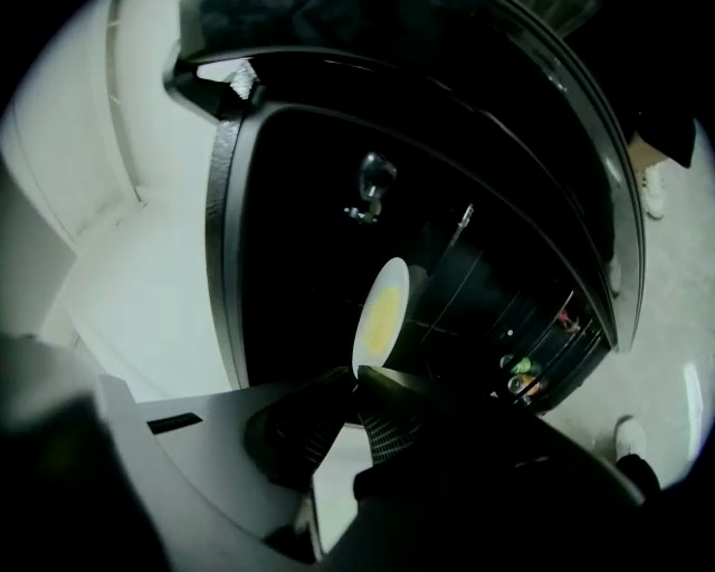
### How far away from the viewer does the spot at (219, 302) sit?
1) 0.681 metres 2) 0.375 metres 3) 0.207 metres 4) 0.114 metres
4

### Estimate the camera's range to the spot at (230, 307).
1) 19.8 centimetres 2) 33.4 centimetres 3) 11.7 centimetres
3

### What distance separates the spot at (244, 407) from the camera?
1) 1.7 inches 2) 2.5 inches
1

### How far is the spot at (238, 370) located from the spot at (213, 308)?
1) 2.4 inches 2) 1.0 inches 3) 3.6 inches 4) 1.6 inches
3

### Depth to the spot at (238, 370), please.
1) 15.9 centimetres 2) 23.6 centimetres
1

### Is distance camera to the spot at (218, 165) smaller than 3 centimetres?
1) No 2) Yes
1

